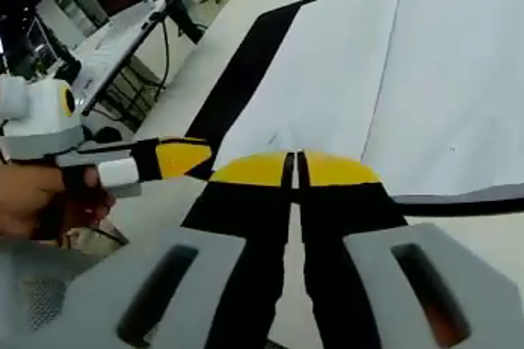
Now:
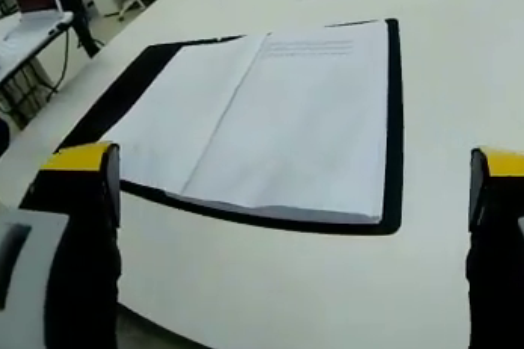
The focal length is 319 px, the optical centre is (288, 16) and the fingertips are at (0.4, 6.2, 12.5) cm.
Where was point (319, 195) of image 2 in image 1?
out of view
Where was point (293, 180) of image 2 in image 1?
[508, 144]
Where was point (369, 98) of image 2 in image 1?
out of view
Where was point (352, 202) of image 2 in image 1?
out of view
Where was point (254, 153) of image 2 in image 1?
[440, 117]
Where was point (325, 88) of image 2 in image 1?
[503, 14]
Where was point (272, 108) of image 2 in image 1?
[446, 51]
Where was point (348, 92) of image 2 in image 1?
out of view
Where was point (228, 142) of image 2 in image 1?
[400, 109]
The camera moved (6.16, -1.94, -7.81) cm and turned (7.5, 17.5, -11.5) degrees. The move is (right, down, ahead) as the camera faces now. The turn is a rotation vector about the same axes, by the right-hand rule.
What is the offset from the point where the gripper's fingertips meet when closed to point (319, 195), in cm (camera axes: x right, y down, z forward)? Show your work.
In image 1: out of view, so can't triangulate
Depth: about 22.8 cm
Right of the camera: about 2.5 cm
Down from the camera: about 14.5 cm
From the fingertips = (right, down, depth) - fingertips = (2.5, 14.5, 22.8) - (0.4, 6.2, 12.5) = (2.1, 8.3, 10.3) cm
Would closing now pinch that exact spot? no
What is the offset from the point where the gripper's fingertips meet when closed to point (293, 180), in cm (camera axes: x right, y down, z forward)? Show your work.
In image 1: (508, 144)
Lens distortion: too large to triangulate
Depth: about 24.9 cm
Right of the camera: about 0.5 cm
Down from the camera: about 14.1 cm
From the fingertips = (right, down, depth) - fingertips = (0.5, 14.1, 24.9) - (0.4, 6.2, 12.5) = (0.1, 7.9, 12.4) cm
Would closing now pinch that exact spot? no
